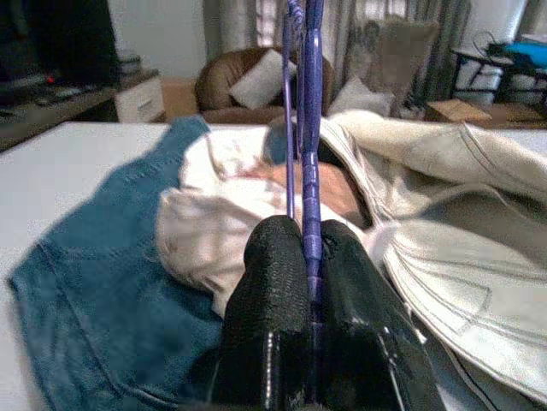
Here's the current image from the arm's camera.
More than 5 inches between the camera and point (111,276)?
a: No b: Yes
b
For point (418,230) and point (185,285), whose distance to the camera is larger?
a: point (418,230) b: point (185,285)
a
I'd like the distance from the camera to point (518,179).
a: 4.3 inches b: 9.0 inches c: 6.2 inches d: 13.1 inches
b
